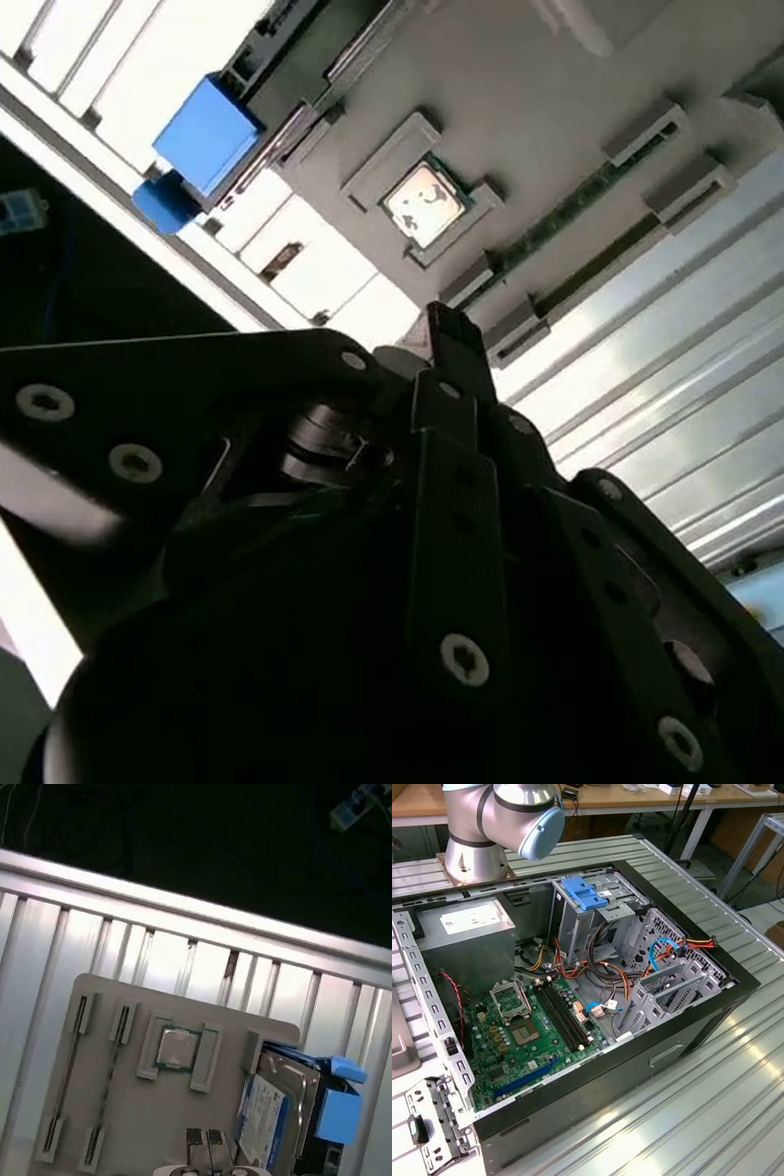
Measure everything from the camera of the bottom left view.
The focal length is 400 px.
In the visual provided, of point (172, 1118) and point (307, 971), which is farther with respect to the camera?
point (307, 971)

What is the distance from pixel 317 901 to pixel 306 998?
92.6 centimetres

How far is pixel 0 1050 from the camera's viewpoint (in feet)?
1.154

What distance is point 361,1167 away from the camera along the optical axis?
1.214 feet

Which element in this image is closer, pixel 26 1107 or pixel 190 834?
pixel 26 1107

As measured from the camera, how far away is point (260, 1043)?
0.324 meters

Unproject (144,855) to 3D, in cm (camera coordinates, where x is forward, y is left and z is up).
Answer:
(119.8, 15.4, 37.0)

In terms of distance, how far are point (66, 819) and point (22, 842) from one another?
14.7 cm

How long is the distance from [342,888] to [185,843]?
0.495 metres

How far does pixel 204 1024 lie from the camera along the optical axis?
349 millimetres

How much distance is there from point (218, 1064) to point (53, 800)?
1.135 m

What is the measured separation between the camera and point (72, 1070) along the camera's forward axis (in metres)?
0.347

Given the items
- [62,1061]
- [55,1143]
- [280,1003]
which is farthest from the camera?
[280,1003]

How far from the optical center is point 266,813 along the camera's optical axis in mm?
1226

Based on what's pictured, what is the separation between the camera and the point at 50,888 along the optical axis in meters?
0.363

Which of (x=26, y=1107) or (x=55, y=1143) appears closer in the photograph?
(x=55, y=1143)

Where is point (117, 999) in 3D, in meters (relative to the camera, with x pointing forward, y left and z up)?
(0.353, 0.070, -0.017)

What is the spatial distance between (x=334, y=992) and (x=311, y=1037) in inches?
1.90

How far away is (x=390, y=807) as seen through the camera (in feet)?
4.124

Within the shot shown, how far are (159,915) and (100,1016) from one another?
0.107 m

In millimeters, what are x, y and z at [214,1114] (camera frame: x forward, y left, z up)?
(353, -16, -120)

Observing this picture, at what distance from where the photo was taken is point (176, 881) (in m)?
1.199

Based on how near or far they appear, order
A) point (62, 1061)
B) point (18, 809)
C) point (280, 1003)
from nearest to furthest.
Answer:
point (62, 1061) < point (280, 1003) < point (18, 809)
